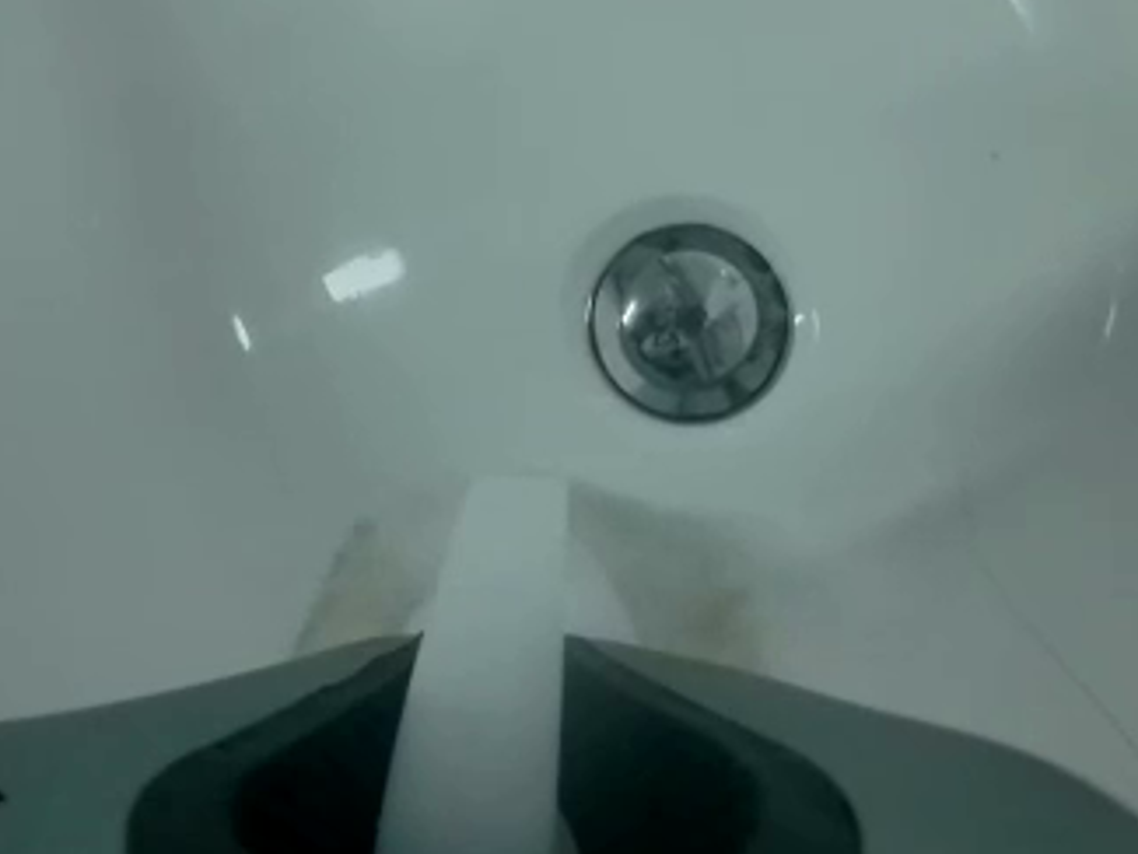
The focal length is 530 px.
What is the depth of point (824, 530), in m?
0.163
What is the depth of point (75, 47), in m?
0.207
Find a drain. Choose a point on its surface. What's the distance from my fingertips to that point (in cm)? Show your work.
Where the fingertips would meet: at (484, 630), depth: about 10.7 cm
Drain: at (691, 323), depth: about 17.4 cm
Forward = object depth - fingertip depth = 17.4 - 10.7 = 6.7 cm
Right of the fingertips: about 6.6 cm
Down from the fingertips: about -7.3 cm
Straight-line distance = sqrt(forward^2 + right^2 + down^2) = sqrt(6.7^2 + 6.6^2 + (-7.3)^2) = 11.9 cm
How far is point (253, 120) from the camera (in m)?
0.199
